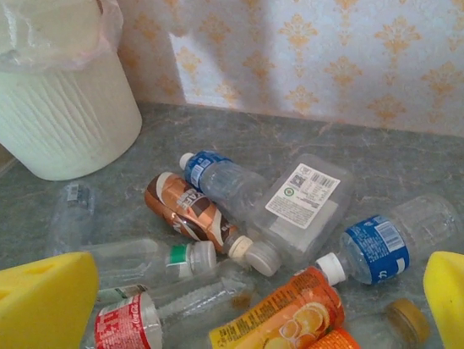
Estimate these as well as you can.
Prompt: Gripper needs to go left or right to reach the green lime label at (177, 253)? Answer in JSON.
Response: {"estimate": "left"}

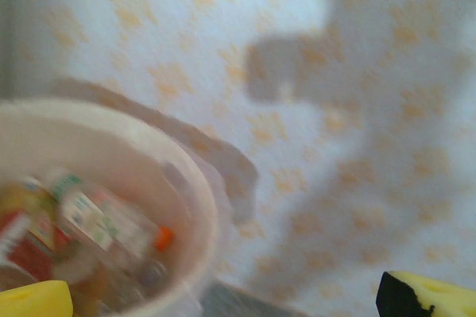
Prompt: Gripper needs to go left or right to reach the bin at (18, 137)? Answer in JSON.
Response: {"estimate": "left"}

